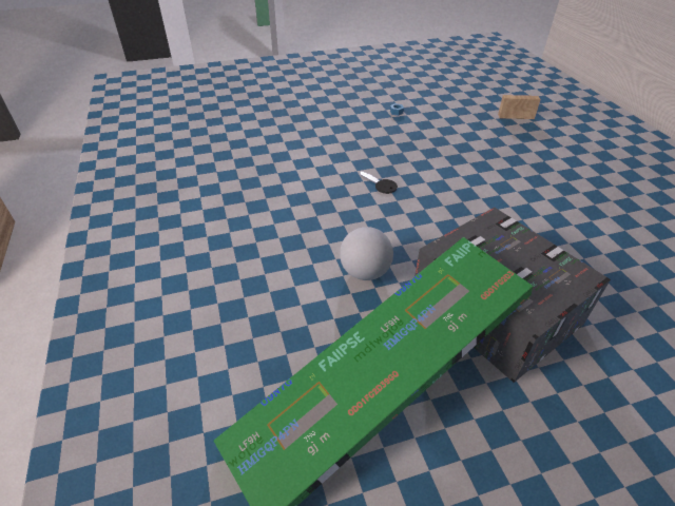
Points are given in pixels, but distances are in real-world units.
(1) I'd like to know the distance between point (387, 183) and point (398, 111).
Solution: 7.6 inches.
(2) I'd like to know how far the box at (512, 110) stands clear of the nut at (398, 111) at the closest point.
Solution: 5.9 inches.
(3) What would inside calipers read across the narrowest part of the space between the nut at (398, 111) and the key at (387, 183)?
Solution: 6.9 inches.
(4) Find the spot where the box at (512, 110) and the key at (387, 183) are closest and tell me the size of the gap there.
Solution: 10.0 inches.
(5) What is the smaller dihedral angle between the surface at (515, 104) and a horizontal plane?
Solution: 89°.
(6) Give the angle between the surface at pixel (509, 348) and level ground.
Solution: 90°.
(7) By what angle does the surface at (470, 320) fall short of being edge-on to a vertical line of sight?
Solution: 75°.
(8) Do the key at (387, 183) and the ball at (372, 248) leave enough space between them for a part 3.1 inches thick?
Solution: Yes.
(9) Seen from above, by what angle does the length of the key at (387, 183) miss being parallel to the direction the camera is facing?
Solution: 63°.
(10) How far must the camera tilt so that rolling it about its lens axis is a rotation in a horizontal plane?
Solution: 47°.
